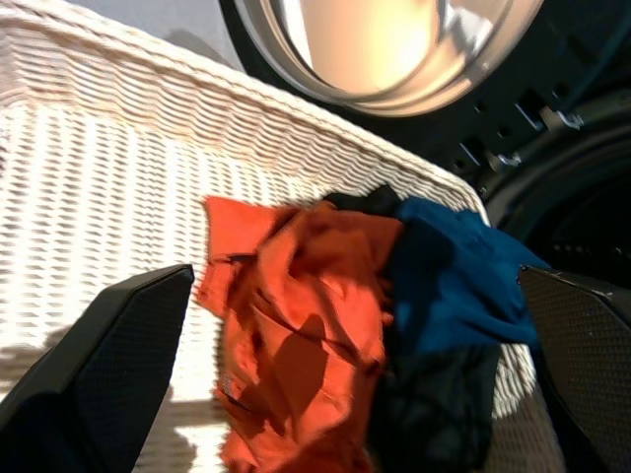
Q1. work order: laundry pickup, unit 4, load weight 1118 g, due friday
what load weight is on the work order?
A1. 1118 g

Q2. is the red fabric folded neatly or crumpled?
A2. it's crumpled up.

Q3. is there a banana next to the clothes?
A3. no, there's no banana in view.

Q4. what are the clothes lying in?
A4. a white woven basket

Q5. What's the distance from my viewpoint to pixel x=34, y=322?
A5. about 7.4 inches

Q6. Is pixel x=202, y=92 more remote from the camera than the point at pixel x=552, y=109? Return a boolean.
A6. false

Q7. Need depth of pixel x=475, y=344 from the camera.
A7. about 11.3 inches

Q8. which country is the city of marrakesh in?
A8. marrakesh is in morocco.

